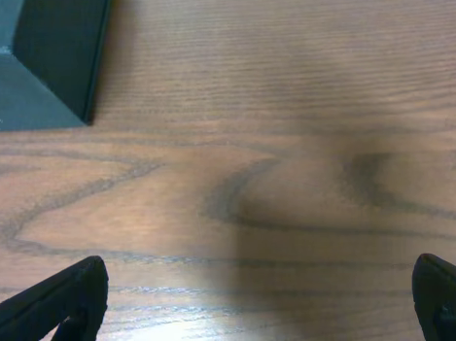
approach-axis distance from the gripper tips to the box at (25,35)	4in
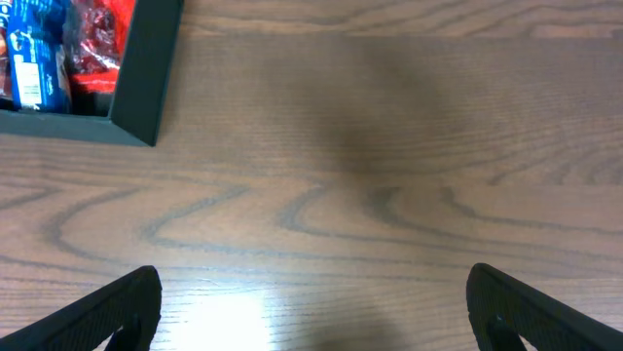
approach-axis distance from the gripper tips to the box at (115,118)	7in
